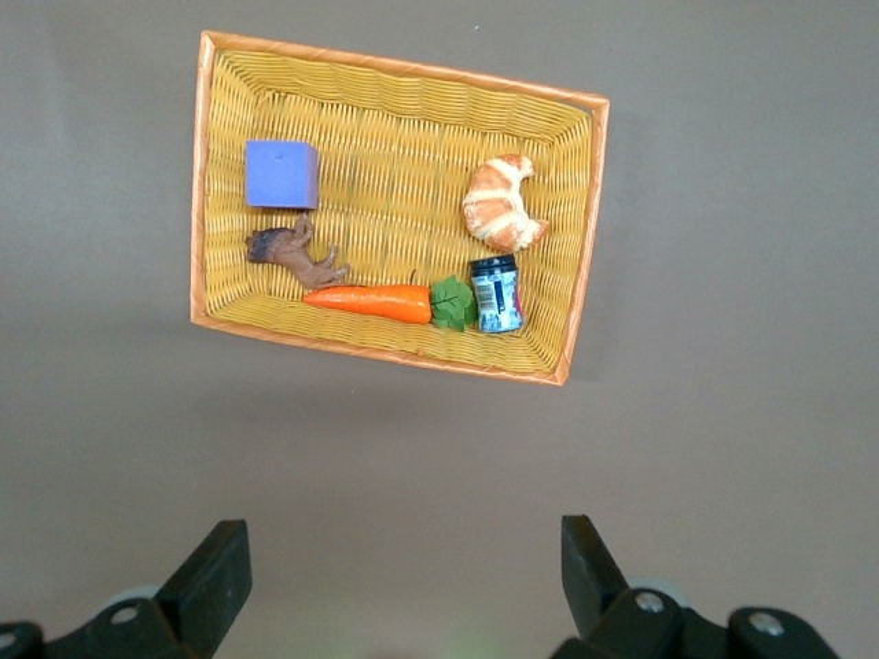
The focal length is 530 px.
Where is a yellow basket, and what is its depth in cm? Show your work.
Location: (401, 131)
Edge pixels: (194, 179), (592, 242)
Apparent span = sqrt((592 - 194)**2 + (242 - 179)**2) = 403 px
True span ~ 39.6 cm
Depth = focal length * true span / apparent span = 530 * 39.6 / 403 = 52.1 cm
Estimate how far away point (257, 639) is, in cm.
66.5
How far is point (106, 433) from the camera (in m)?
0.62
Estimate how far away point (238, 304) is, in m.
0.57
